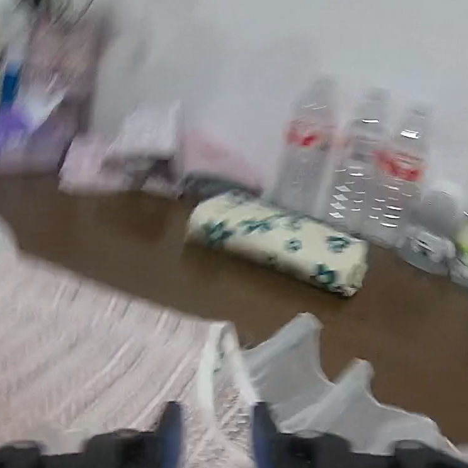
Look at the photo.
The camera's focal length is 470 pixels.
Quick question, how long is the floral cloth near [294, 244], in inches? 7.5
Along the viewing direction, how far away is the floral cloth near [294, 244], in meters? 0.465
